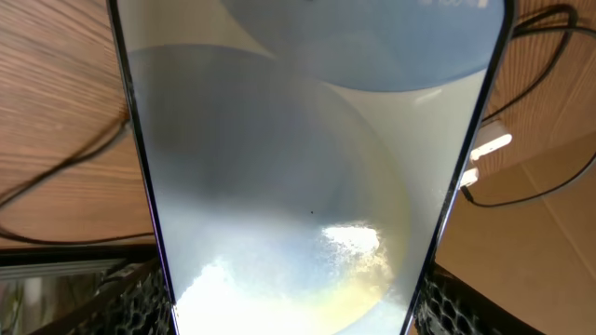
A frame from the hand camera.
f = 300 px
Q1. Give me the range from the camera to the surface at (566, 213).
A1. 65.1 cm

Q2. How far does the surface at (432, 113) lie from the point of view of this shot?
A2. 6.5 cm

Q3. Does the surface at (64, 52) appear deeper in the image than the surface at (237, 234)? Reply YES or NO.
A3. YES

Q4. the depth at the surface at (409, 194)?
A4. 7.3 cm

Q5. The surface at (237, 234) and the surface at (566, 213): distance?
A5. 83.1 cm

